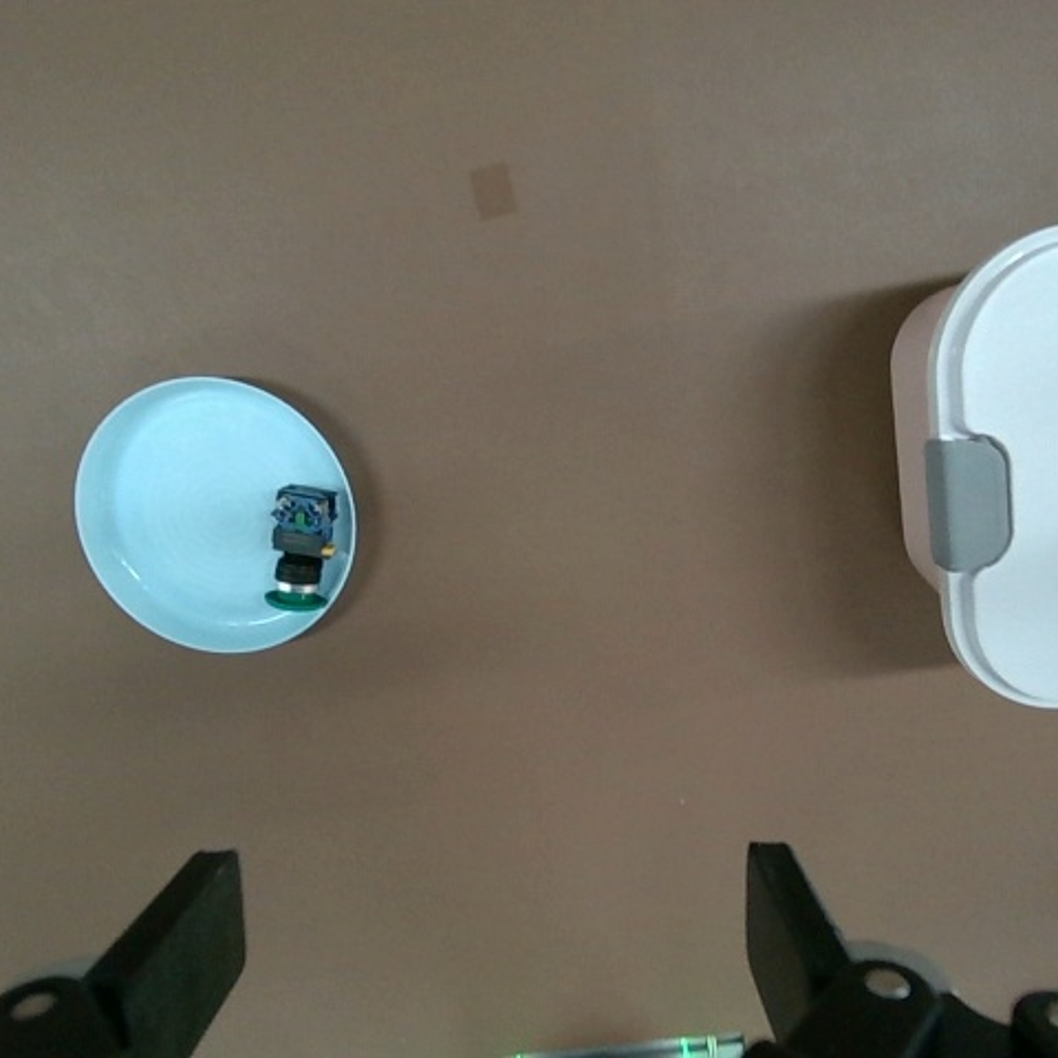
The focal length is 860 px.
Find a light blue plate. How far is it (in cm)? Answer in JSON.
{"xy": [181, 474], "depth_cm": 56.5}
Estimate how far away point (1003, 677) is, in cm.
42.5
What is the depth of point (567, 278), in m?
0.531
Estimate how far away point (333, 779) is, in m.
0.619
